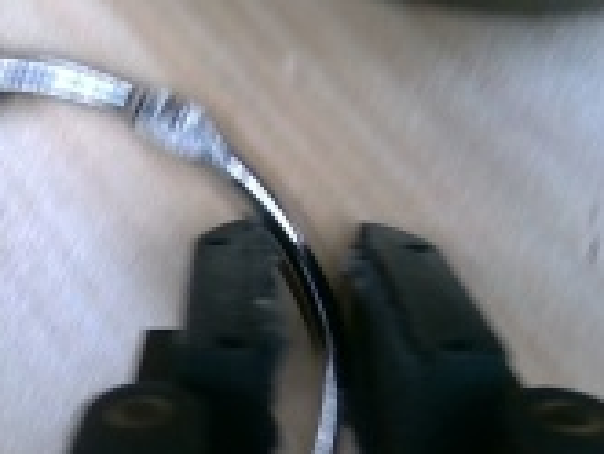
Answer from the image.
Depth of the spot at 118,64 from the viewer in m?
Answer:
0.107
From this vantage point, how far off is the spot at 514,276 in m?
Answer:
0.115
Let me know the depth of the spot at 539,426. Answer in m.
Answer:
0.070
